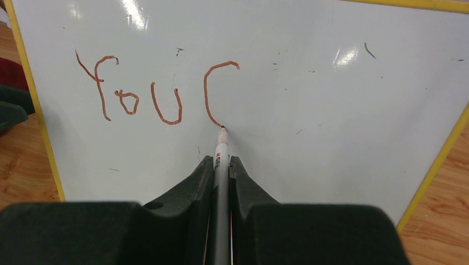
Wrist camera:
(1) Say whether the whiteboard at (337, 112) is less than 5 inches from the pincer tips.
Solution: Yes.
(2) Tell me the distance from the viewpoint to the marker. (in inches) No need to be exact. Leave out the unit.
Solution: 4
